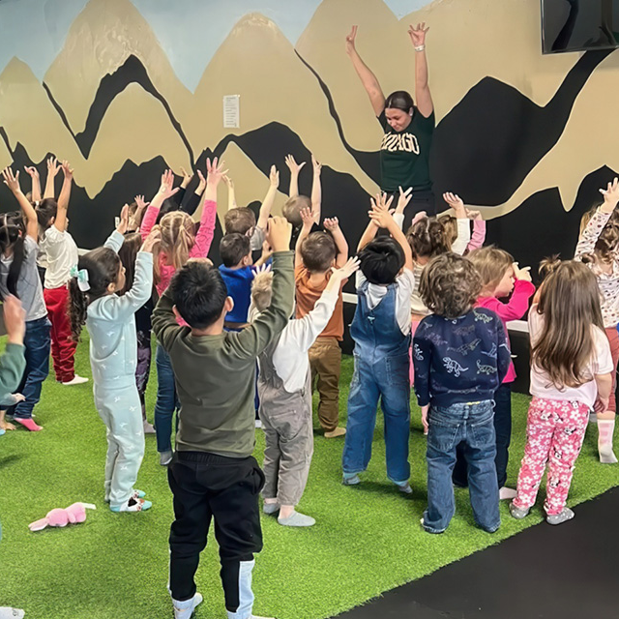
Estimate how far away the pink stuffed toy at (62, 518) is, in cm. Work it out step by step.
Edges: (29, 524), (95, 508)
Actual size ≈ 30.8 cm
Size in pixels = sqrt((95 - 29)^2 + (524 - 508)^2) = 68 px
Focal length ≈ 830 px
Distance = focal length * actual size / size in pixels = 830 * 30.8 / 68 = 375.9 cm
